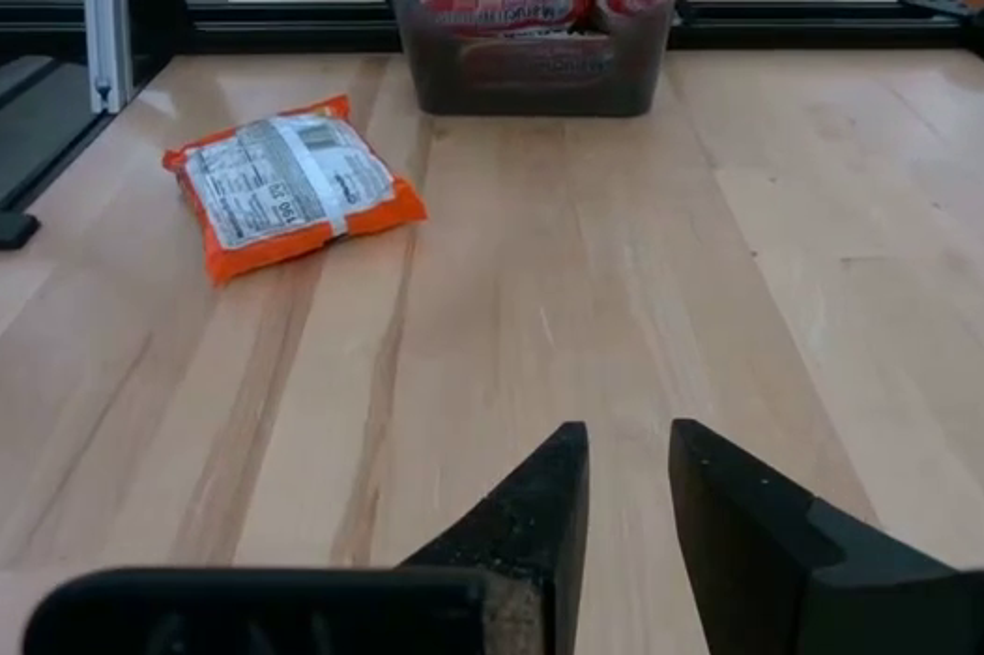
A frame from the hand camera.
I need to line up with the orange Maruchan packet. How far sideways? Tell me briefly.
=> Just about 157 mm to the left.
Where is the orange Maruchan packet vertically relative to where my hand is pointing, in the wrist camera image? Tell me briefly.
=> I'd say 22 mm up.
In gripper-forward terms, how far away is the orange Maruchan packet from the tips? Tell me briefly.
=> 226 mm more.
